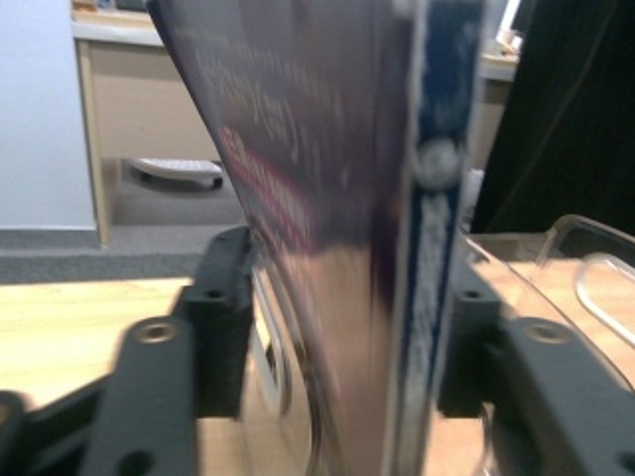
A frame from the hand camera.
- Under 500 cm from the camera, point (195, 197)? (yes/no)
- Yes
